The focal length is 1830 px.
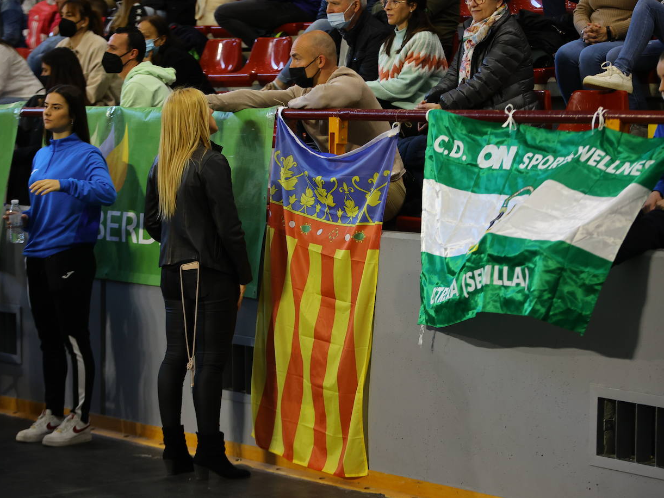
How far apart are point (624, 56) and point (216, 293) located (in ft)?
9.73

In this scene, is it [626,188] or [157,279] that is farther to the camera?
[157,279]

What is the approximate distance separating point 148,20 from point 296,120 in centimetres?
426

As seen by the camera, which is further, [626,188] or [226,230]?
[226,230]

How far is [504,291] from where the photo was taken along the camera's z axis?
8027 mm

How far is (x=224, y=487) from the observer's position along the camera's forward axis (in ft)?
31.5

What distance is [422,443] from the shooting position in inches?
362

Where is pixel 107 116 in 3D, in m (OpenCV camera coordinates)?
(-1.44, -0.85, 11.75)

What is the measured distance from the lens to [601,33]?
11921mm

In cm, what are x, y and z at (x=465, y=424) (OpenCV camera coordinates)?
(64, 85, 886)

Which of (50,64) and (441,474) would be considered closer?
(441,474)

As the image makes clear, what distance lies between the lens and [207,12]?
779 inches

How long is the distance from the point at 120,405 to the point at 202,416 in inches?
88.7

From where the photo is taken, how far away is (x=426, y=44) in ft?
40.5

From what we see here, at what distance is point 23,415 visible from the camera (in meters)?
12.6

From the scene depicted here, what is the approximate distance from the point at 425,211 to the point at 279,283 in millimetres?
1573

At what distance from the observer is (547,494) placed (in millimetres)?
8393

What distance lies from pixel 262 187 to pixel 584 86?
2.75m

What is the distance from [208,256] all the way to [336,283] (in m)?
0.69

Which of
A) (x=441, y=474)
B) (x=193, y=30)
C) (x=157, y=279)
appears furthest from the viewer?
(x=193, y=30)

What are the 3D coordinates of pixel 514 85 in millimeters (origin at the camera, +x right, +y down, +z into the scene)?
(1091, -982, 10987)

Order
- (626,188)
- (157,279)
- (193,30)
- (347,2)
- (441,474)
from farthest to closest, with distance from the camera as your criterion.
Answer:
(193,30)
(347,2)
(157,279)
(441,474)
(626,188)

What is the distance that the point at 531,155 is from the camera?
8.21 meters
